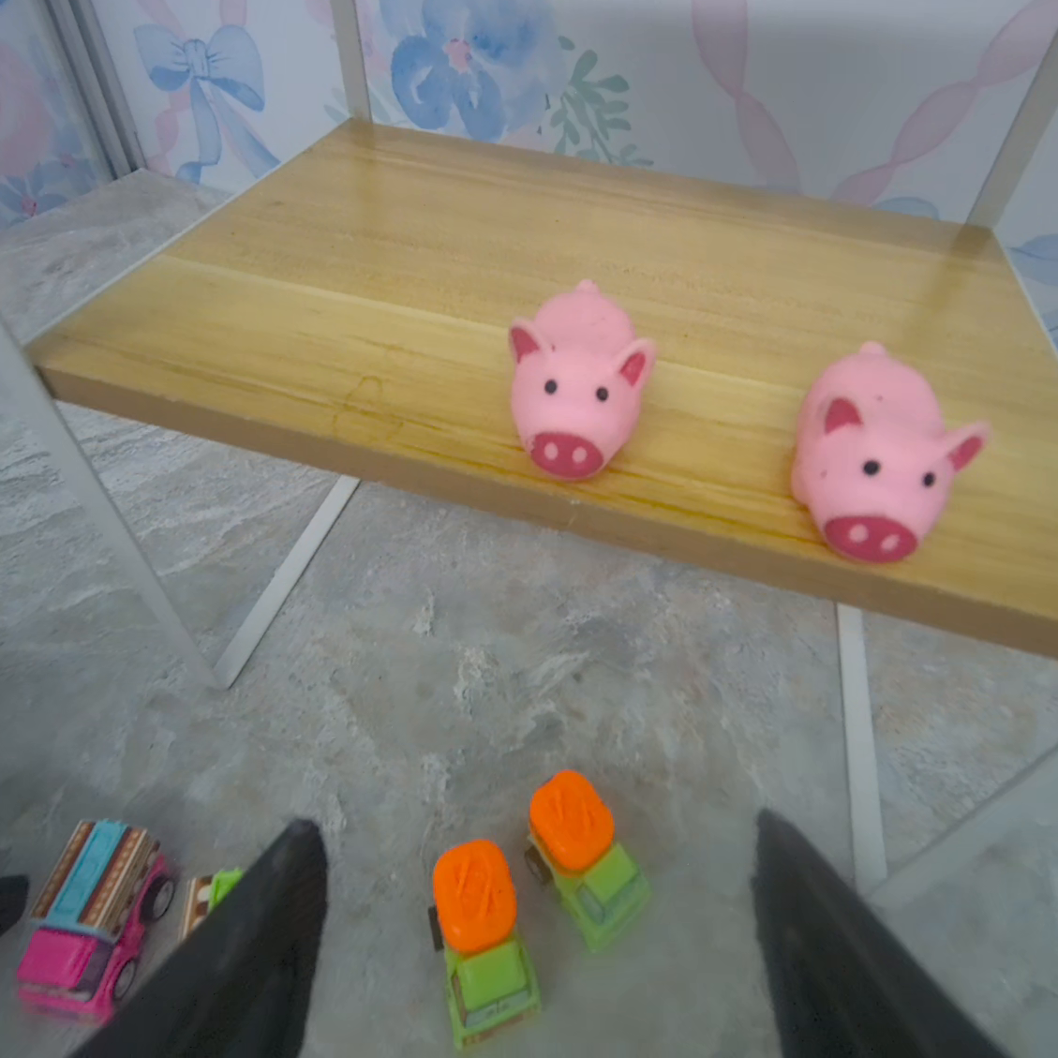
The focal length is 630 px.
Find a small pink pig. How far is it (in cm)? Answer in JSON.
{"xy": [877, 462], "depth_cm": 12.6}
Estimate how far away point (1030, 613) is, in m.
0.132
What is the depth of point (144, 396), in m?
0.164
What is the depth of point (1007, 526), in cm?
14.8
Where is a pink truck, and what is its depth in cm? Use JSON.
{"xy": [109, 891], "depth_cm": 20.3}
